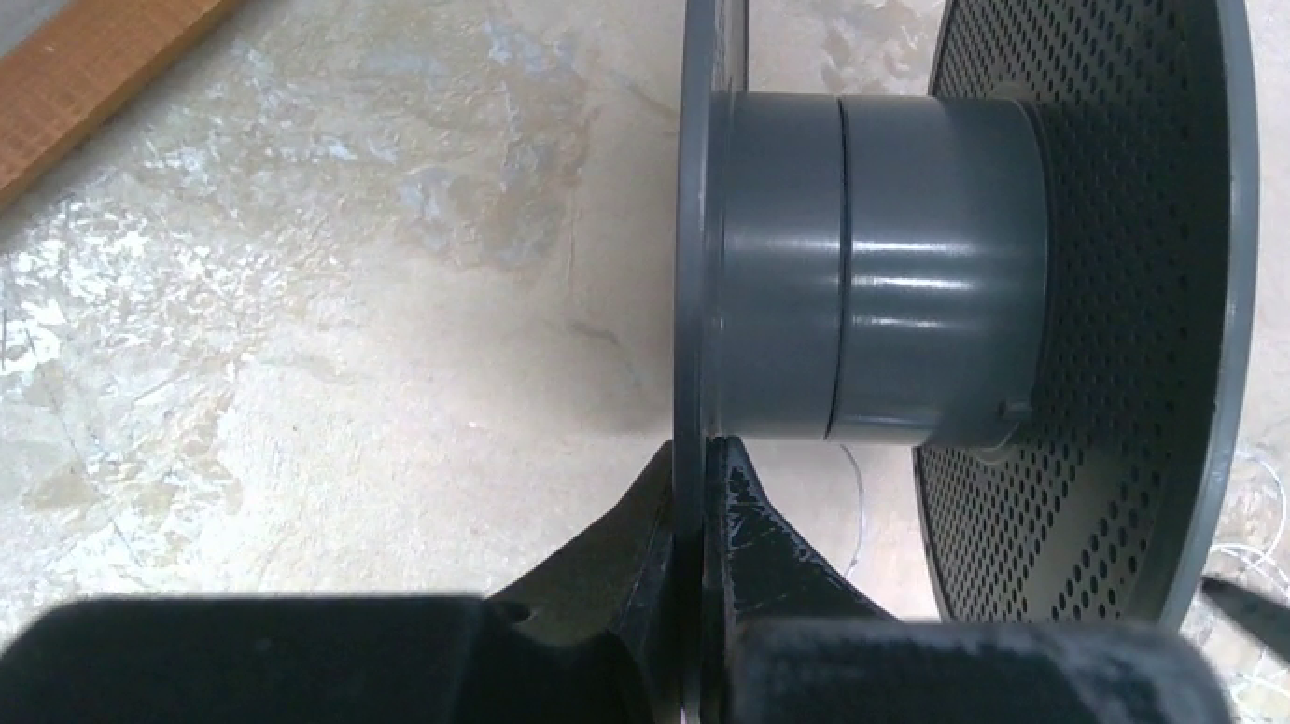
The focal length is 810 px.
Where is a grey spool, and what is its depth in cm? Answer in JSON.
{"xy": [969, 252], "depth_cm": 13.6}
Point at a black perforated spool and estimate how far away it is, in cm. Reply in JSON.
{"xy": [1094, 25], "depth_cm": 12.3}
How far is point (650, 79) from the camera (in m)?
0.270
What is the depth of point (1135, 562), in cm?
10.7
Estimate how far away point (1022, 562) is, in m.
0.141
